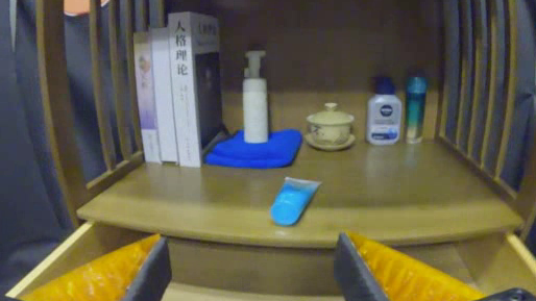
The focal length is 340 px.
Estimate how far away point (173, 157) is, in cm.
52.6
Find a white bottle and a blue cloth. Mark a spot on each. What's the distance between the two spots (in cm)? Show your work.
White bottle: pixel (382, 108), depth ~ 57.4 cm
Blue cloth: pixel (266, 155), depth ~ 51.8 cm
Difference across the image ~ 22.4 cm
Depth difference = 57.4 - 51.8 = 5.6 cm
Straight-line distance = sqrt(difference across the image**2 + depth difference**2) = sqrt(22.4**2 + 5.6**2) = 23.1 cm
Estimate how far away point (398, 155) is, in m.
0.526
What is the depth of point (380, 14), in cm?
57.4
